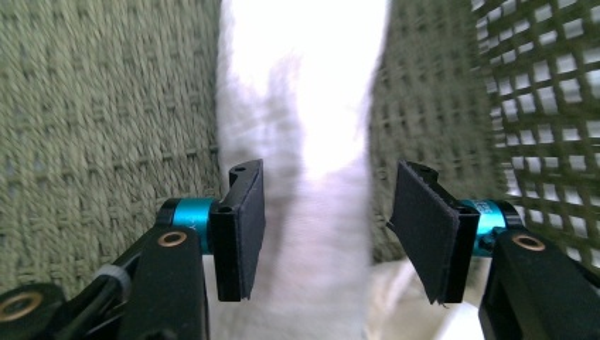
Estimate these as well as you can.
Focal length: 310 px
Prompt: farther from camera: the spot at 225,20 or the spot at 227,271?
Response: The spot at 225,20.

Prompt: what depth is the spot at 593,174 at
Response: 12 centimeters.

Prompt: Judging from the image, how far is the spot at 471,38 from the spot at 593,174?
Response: 9 centimeters.

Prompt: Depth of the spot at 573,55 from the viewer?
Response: 12 centimeters.

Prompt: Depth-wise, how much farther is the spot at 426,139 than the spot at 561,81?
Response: 3 centimeters.

